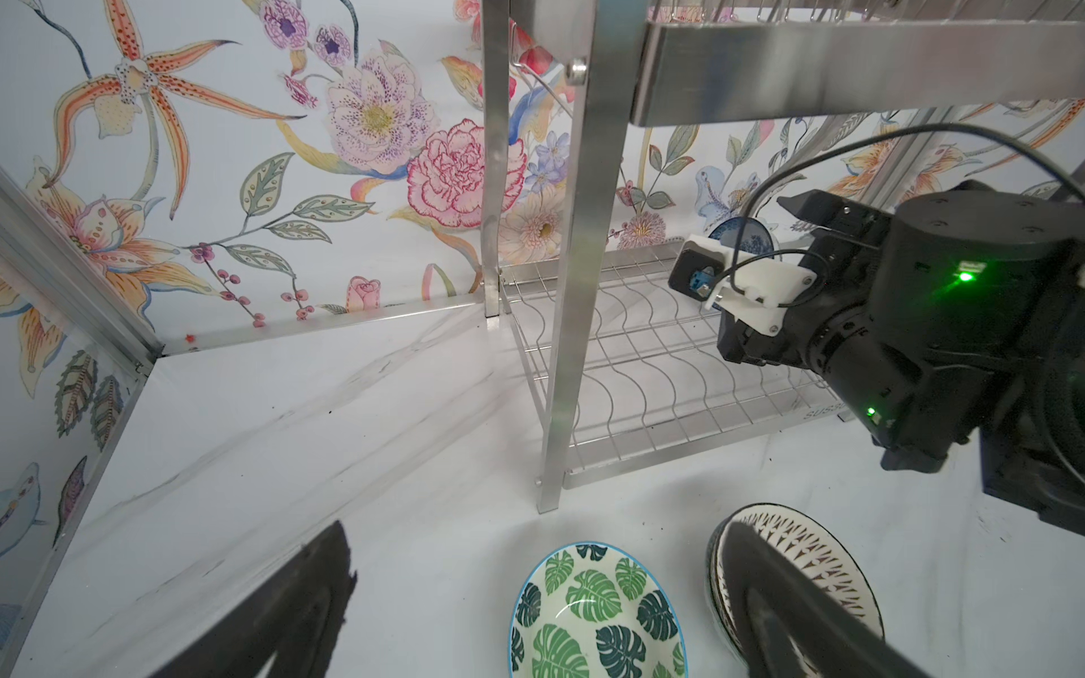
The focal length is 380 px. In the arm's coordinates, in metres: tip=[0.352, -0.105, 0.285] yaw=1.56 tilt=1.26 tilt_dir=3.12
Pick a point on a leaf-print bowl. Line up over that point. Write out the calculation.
Leaf-print bowl: at (593, 625)
Spot straight below the gripper: below the picture
Offset right in the picture ≈ 0.061 m
Offset up in the picture ≈ 0.032 m
Picture right, in the arm's axes = (cos(yaw), sin(yaw)) = (cos(1.56), sin(1.56)) = (0.011, 1.000)
Picture up, in the arm's axes = (-sin(yaw), cos(yaw)) = (-1.000, 0.011)
Move = offset right × picture right + offset up × picture up = 0.061 × (0.011, 1.000) + 0.032 × (-1.000, 0.011) = (-0.031, 0.061) m
Goal = tip + move = (0.352, -0.105) + (-0.031, 0.061) = (0.321, -0.044) m
Length of the move = √((-0.031)² + 0.061²) = 0.068 m
Lined up already (within 0.02 m)? 0.068 ≥ 0.02, so no
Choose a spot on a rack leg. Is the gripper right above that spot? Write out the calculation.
Rack leg: at (604, 95)
Spot straight below the gripper: below the picture
Offset right in the picture ≈ 0.023 m
Offset up in the picture ≈ 0.119 m
Picture right, in the arm's axes = (cos(yaw), sin(yaw)) = (cos(1.56), sin(1.56)) = (0.011, 1.000)
Picture up, in the arm's axes = (-sin(yaw), cos(yaw)) = (-1.000, 0.011)
Move = offset right × picture right + offset up × picture up = 0.023 × (0.011, 1.000) + 0.119 × (-1.000, 0.011) = (-0.119, 0.024) m
Goal = tip + move = (0.352, -0.105) + (-0.119, 0.024) = (0.233, -0.081) m
Length of the move = √((-0.119)² + 0.024²) = 0.121 m
Lined up (within 0.02 m)? 0.121 ≥ 0.02, so no
